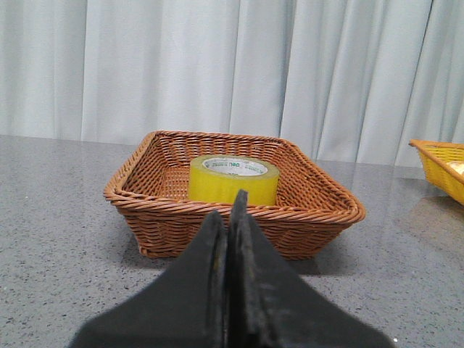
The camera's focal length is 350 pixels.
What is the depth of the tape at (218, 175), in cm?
41.9
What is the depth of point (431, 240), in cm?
44.3
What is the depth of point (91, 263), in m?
0.321
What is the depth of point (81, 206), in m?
0.441
